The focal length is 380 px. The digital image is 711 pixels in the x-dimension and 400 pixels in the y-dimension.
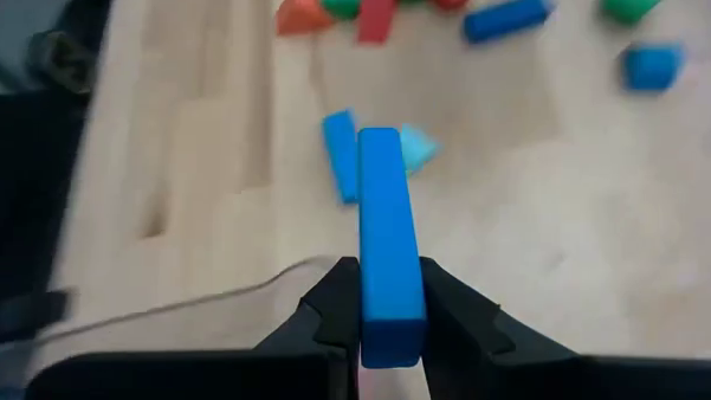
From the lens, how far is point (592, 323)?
0.244 m

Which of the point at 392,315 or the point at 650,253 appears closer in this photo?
the point at 392,315

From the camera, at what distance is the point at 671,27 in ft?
1.044

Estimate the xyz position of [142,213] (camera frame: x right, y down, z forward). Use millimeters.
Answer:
(-179, 12, 324)

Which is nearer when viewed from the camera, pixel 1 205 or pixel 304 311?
pixel 304 311

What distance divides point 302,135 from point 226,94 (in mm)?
91

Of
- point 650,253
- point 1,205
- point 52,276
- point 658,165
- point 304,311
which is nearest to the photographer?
point 304,311

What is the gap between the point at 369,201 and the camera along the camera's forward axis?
0.110 meters

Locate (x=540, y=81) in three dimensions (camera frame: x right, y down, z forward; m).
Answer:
(0.153, -0.099, 0.318)

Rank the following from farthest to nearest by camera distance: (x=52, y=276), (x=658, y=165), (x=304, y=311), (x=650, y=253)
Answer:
(x=52, y=276)
(x=658, y=165)
(x=650, y=253)
(x=304, y=311)

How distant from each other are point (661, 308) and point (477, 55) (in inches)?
9.28

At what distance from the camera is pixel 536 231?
271mm

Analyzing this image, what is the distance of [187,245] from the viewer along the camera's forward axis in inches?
12.08

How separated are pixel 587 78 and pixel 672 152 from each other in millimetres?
84

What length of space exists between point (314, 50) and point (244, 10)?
3.92 inches

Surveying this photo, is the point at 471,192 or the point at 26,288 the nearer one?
the point at 471,192

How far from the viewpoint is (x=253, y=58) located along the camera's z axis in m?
0.372

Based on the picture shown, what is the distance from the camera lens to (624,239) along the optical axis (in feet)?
0.855

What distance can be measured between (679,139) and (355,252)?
255 millimetres

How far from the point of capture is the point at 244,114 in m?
0.348

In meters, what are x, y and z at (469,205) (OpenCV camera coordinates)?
(0.085, 0.004, 0.286)

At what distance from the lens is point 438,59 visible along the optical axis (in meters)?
0.340

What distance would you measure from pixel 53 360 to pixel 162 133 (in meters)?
0.200
